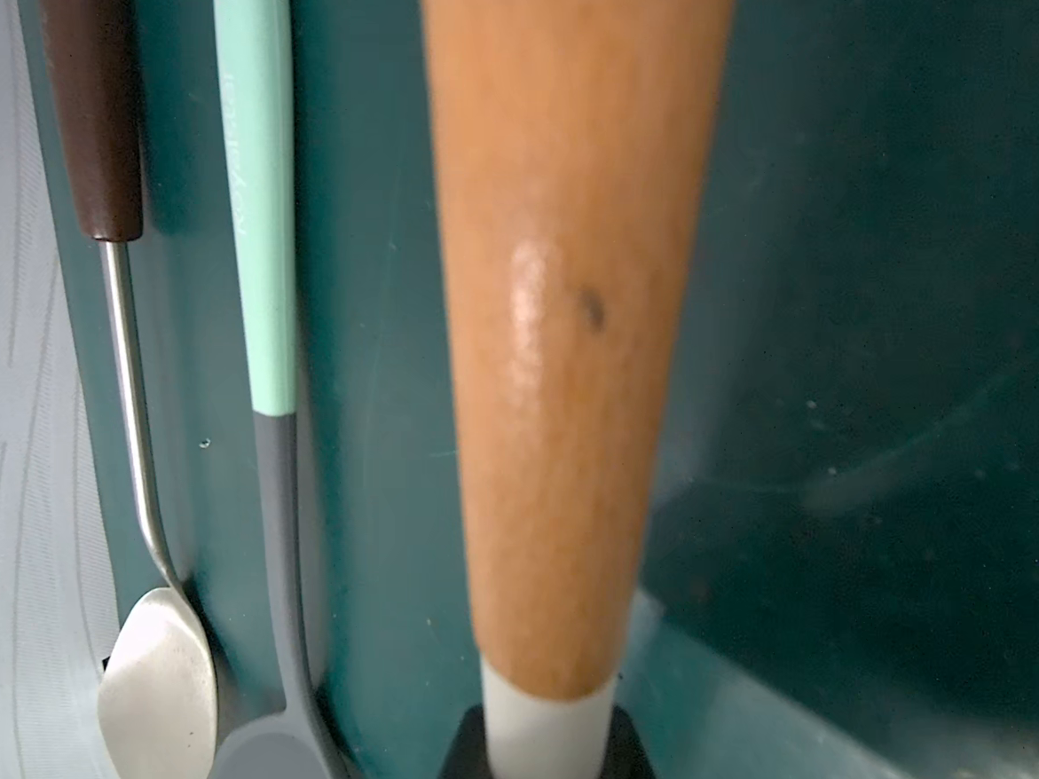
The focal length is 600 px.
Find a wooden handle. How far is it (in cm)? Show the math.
Location: (84, 19)
Opposite edges: (49, 70), (135, 60)
Size in pixels = sqrt((135 - 49)**2 + (70 - 60)**2) = 87 px
Physical size ~ 2.4 cm
Depth = focal length * physical size / size in pixels = 600 * 2.4 / 87 = 16.6 cm
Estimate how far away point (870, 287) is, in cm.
7.3
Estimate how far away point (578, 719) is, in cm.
6.3
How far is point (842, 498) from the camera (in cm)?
8.1
